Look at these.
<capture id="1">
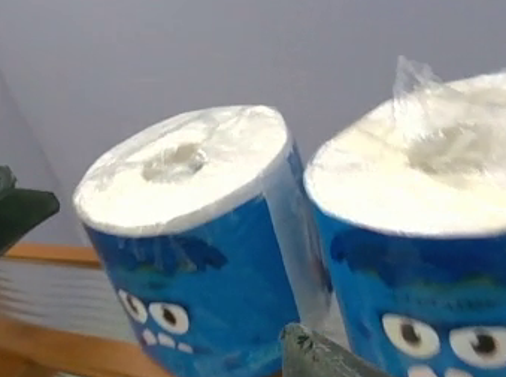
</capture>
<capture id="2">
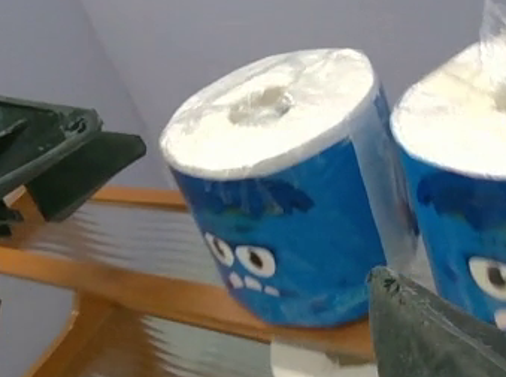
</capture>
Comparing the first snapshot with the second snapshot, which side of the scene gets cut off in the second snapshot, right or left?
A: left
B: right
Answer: B
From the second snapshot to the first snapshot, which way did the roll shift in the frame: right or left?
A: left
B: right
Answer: A
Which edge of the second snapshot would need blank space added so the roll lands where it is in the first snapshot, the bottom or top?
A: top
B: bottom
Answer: A
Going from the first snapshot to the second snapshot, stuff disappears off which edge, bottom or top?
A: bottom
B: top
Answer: B
